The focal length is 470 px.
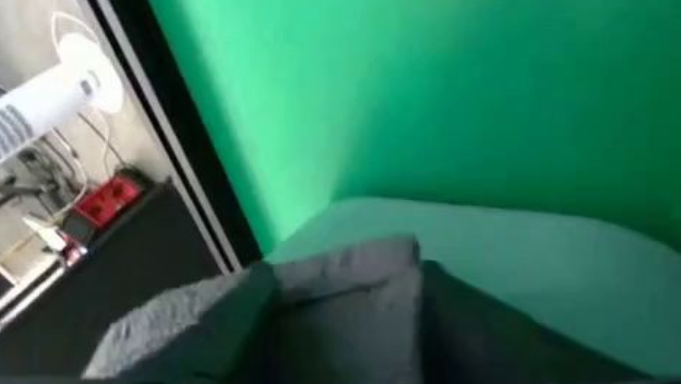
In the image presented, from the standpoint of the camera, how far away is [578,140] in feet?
0.47

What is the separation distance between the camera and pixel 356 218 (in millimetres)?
178

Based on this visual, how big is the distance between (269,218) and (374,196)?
0.233 feet

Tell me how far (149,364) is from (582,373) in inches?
2.18

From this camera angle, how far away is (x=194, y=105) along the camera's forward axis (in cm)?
21.5

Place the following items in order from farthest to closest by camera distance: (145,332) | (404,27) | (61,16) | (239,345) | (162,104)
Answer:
(61,16), (162,104), (404,27), (145,332), (239,345)

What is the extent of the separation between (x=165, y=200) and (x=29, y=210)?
1366 mm

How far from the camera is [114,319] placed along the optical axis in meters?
1.60

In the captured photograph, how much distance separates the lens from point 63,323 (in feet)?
4.96

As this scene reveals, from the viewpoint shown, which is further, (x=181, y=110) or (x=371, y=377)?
(x=181, y=110)

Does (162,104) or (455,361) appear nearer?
(455,361)

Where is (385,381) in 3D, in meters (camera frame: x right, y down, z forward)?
(0.008, 0.035, 0.087)

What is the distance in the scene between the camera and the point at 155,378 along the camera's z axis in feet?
0.18

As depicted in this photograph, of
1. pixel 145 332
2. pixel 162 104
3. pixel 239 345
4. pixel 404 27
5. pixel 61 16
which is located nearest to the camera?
pixel 239 345

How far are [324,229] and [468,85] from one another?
0.233ft

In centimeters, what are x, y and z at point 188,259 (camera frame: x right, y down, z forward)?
(-61.5, 27.1, 185.6)

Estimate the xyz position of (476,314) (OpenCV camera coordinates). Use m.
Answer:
(0.022, 0.020, 0.078)

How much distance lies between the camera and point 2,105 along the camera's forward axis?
56.75 inches

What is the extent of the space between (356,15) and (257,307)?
0.10m

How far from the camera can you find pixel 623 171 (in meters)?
0.14

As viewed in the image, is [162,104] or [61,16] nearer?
[162,104]

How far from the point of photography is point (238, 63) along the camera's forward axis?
18.5cm

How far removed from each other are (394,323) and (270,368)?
25mm
